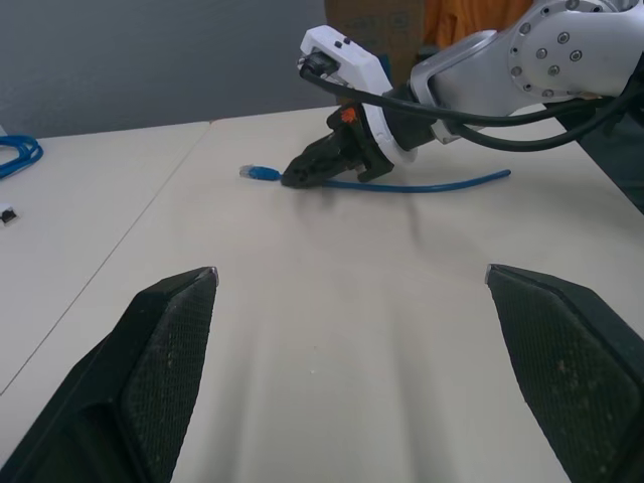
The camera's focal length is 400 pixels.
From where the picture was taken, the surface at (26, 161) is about 23 inches away.
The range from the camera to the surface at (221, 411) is 9 inches.
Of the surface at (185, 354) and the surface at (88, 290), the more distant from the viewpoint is the surface at (88, 290).
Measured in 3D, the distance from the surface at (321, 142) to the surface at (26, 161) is 20 inches.
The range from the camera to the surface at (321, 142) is 14 inches.
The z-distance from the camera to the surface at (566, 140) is 10 inches.
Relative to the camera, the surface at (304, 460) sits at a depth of 8 inches.
